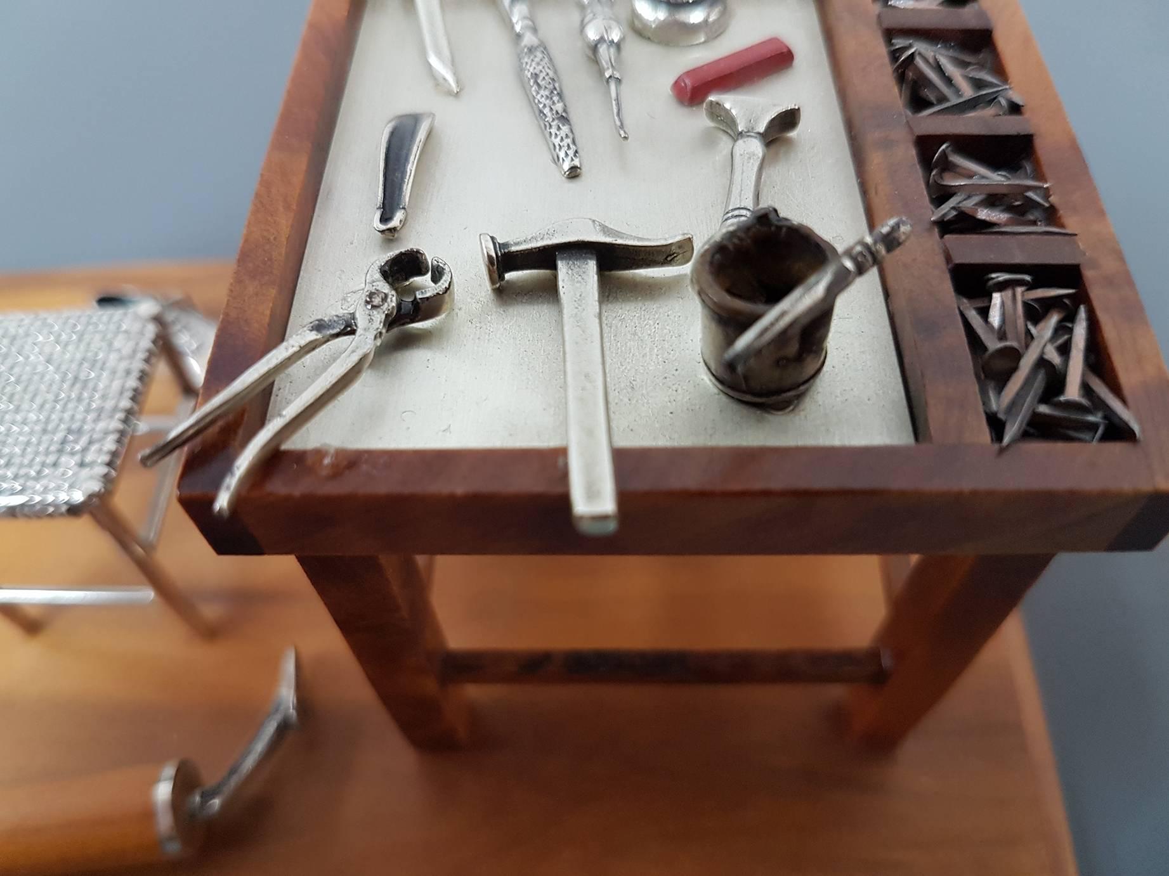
Query: Tell me if the silver hammer at (585, 340) is wider than 0.04 metres. Yes or no?
Result: no
Query: how wide the red wax stick at (733, 70) is? Reply in plain English.
Result: Roughly 0.004 metres.
Query: How wide must the gripper open to fit around the metal cup at (748, 296)? Reply in plain English.
Result: About 0.011 metres.
Query: Which of these two is further from the camera: the red wax stick at (733, 70), the silver hammer at (585, 340)? Reply in plain English.
Result: Probably the red wax stick.
Query: Please report the distance between the lens and the metal cup at (748, 296). Reply in plain English.
Result: It's roughly 0.116 metres from the lens.
Query: The silver pliers at (357, 324) — real length? Reply in plain English.
Result: Probably 0.032 metres.
Query: So how long's the red wax stick at (733, 70)? Reply in plain English.
Result: About 0.014 metres.
Query: Need the metal cup at (748, 296)'s length. Reply in plain English.
Result: Somewhere around 0.017 metres.
